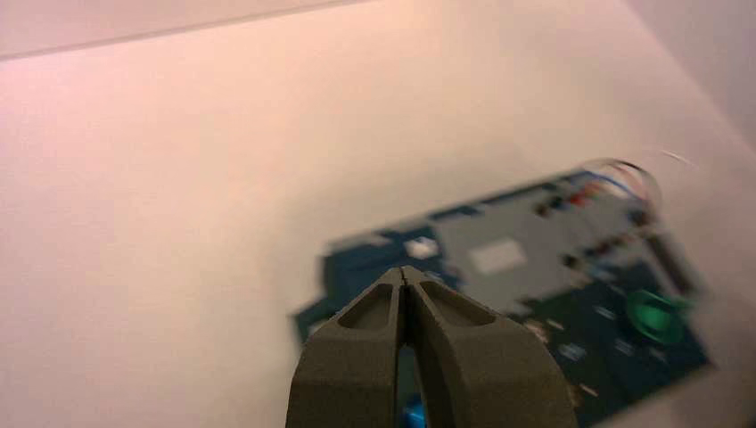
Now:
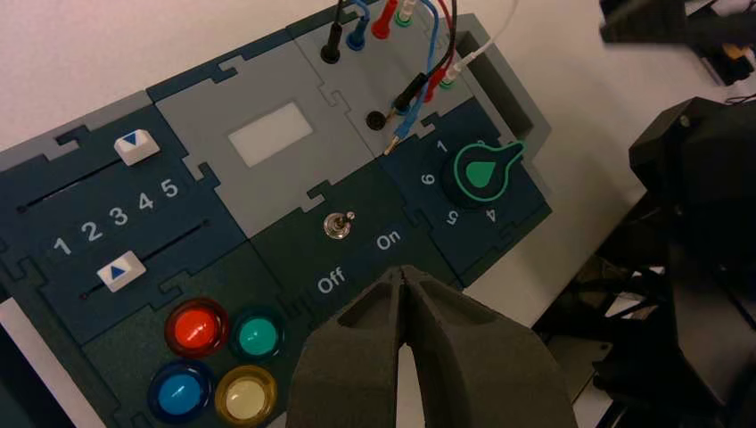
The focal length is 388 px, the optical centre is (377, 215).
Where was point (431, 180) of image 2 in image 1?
[610, 315]
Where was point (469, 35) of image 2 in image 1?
[644, 215]
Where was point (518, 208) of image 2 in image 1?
[683, 356]
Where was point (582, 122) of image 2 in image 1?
[739, 298]
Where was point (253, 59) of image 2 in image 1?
[488, 203]
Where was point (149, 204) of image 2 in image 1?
hidden
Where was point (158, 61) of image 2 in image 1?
[408, 191]
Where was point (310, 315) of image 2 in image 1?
hidden
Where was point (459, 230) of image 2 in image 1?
[631, 361]
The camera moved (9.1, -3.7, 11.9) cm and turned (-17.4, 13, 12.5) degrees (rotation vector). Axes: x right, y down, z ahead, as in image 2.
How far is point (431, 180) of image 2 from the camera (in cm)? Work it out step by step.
In image 1: (610, 315)
Lens distortion: small
With the camera's turn undone = (610, 315) rotated by (17.4, -13, -12.5) degrees = (503, 154)
Disparity in x = 503 − 431 = 72 px
Pixels from centre = 503 − 377 = 126 px
Depth = (focal length × move right − pixels from centre × move ahead) ÷ disparity = (388 × 9.1 − 126 × 11.9) ÷ 72 = (3530.8 − 1499.4) ÷ 72 = 2031.4 ÷ 72 = 28.2 cm
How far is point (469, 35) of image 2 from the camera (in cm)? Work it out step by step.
In image 1: (644, 215)
Lens distortion: small
With the camera's turn undone = (644, 215) rotated by (17.4, -13, -12.5) degrees = (525, 54)
Disparity in x = 525 − 469 = 56 px
Pixels from centre = 525 − 377 = 148 px
Depth = (focal length × move right − pixels from centre × move ahead) ÷ disparity = (388 × 9.1 − 148 × 11.9) ÷ 56 = (3530.8 − 1761.2) ÷ 56 = 1769.6 ÷ 56 = 31.6 cm
